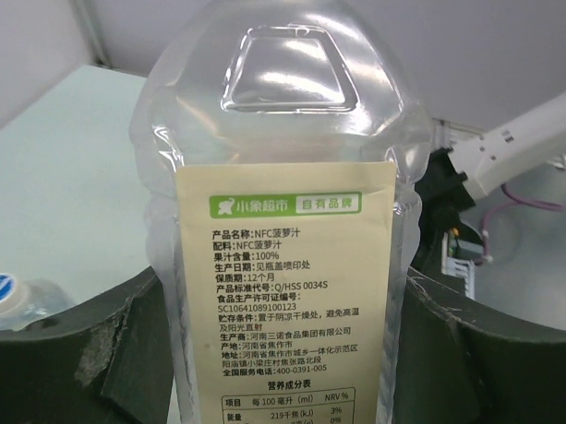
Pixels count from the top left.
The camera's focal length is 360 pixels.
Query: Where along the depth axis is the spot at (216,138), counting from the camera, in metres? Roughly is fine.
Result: 0.09 m
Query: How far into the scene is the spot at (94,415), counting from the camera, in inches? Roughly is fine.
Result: 3 in
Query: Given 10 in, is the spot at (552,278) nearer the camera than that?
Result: no
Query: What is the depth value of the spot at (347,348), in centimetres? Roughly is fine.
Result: 10 cm
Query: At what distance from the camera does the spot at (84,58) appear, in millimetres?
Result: 841 mm
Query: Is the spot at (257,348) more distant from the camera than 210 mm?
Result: no
